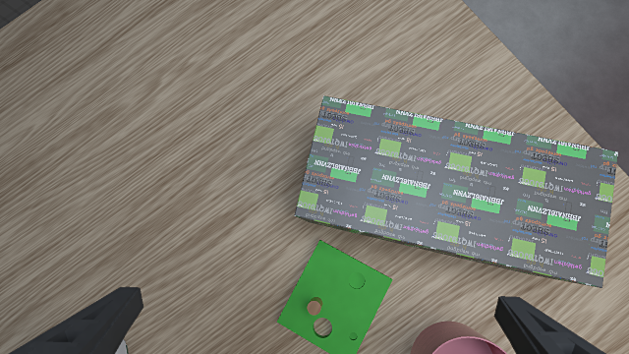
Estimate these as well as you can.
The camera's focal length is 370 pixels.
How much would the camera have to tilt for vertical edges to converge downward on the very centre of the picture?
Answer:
11 deg.
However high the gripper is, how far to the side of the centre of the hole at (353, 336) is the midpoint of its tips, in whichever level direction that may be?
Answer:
84 mm.
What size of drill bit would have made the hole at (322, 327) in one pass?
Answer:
21 mm.
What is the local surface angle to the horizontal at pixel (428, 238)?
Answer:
0 deg.
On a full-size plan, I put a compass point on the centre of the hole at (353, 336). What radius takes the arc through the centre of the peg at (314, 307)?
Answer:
50 mm.
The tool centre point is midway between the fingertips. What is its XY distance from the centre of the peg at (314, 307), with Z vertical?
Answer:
57 mm.
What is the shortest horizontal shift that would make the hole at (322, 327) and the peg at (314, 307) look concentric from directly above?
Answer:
25 mm.
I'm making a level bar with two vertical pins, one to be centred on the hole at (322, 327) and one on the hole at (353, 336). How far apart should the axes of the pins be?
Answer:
33 mm.
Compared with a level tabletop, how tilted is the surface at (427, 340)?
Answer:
89 deg.
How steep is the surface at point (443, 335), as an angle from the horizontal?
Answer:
90 deg.
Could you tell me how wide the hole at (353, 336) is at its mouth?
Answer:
8 mm.
